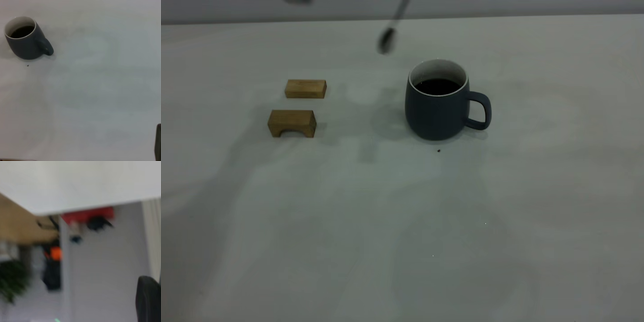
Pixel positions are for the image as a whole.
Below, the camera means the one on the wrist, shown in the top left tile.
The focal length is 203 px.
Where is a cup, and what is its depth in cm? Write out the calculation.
Position in the image: (25, 45)
Edge pixels: (11, 50), (41, 30)
Span in pixels = √((41 − 11)² + (50 − 30)²) = 36 px
Real span ≈ 9.8 cm
Depth = focal length × real span ÷ span in pixels = 203 × 9.8 ÷ 36 = 55.3 cm
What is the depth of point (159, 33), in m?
0.623
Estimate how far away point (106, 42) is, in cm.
60.6
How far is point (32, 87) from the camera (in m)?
0.534
